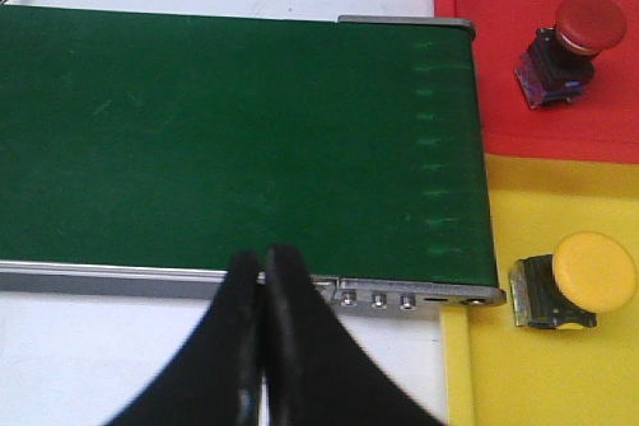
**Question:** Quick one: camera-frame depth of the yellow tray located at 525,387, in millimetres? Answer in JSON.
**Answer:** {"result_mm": 342}

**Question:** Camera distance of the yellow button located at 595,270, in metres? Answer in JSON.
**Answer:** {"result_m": 0.294}

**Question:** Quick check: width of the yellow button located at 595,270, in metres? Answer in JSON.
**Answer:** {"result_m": 0.038}

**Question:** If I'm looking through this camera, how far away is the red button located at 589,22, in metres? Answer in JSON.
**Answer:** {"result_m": 0.356}

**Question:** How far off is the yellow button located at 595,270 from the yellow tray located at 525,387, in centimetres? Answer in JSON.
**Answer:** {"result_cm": 8.9}

